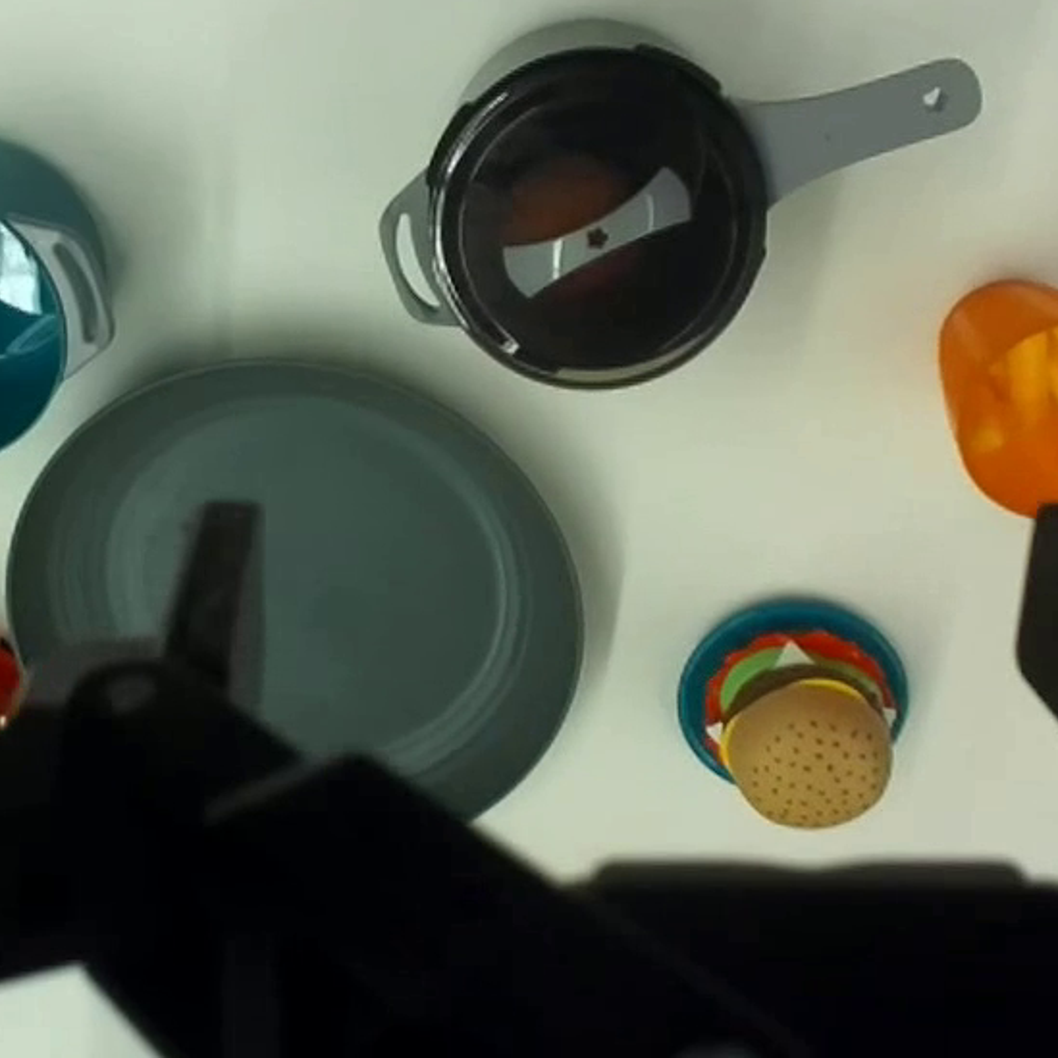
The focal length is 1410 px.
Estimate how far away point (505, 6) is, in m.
0.540
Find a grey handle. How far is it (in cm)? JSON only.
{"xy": [816, 135], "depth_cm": 50.3}
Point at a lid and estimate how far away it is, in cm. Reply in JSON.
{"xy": [602, 193], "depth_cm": 47.6}
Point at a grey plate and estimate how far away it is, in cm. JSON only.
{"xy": [423, 592], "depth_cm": 63.4}
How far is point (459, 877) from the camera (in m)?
0.087
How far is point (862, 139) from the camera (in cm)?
52.3
